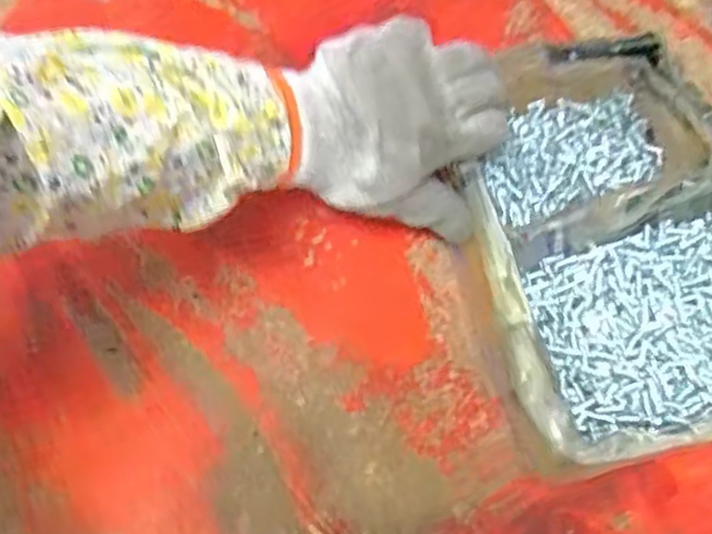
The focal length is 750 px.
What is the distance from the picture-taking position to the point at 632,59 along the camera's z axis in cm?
49.8

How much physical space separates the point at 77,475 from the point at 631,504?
323mm

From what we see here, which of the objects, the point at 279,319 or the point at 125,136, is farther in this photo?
the point at 279,319

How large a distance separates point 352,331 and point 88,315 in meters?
0.168

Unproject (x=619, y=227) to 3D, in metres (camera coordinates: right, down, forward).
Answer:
(0.159, -0.023, 0.460)

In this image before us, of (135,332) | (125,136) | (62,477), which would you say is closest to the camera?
(125,136)

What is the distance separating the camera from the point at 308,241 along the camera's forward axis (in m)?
0.500

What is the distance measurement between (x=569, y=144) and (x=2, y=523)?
1.369 feet

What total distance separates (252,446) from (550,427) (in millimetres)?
175

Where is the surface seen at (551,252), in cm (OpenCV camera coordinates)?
(12.0, -0.8, 46.3)

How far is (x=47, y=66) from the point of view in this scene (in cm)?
30.3

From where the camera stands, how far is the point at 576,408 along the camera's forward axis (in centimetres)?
42.1

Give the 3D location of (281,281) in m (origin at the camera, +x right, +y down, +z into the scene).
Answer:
(-0.048, 0.011, 0.488)

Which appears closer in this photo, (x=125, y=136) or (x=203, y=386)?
(x=125, y=136)

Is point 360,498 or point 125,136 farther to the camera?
point 360,498

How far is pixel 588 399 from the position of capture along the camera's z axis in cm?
42.4

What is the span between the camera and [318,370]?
464mm

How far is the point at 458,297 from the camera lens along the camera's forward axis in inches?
18.91

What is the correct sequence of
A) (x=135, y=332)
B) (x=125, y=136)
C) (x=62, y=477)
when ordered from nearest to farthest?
(x=125, y=136) → (x=62, y=477) → (x=135, y=332)

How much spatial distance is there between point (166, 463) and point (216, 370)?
6.4 centimetres

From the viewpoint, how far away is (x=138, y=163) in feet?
1.101

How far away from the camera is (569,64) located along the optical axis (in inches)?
19.47

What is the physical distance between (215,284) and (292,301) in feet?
0.169
